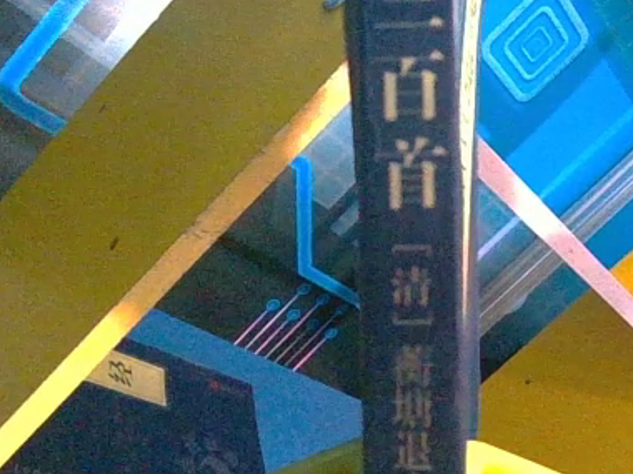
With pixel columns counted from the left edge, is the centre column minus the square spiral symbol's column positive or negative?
negative

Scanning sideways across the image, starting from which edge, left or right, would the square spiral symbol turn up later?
left

